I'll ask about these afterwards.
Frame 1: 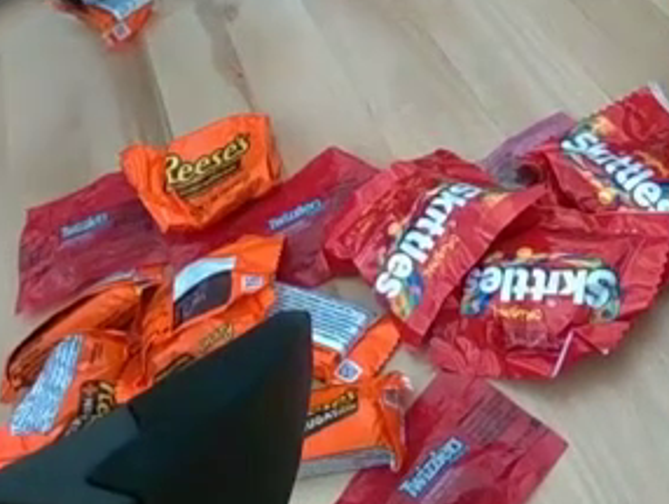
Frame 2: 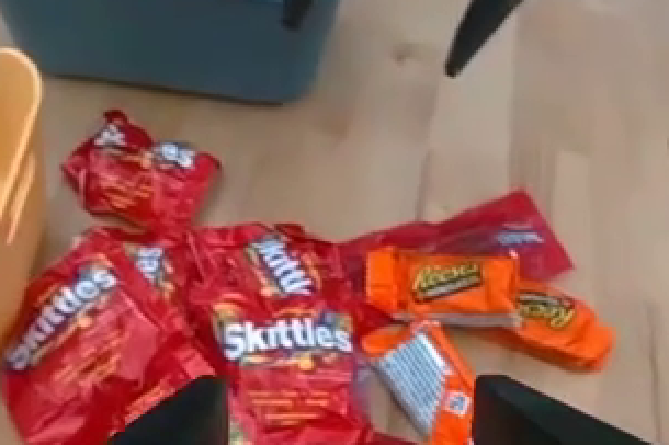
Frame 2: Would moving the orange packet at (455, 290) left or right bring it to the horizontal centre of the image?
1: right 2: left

2: left

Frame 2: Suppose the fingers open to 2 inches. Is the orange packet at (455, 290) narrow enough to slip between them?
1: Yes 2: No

1: Yes

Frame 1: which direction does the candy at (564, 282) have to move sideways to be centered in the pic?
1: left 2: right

1: left

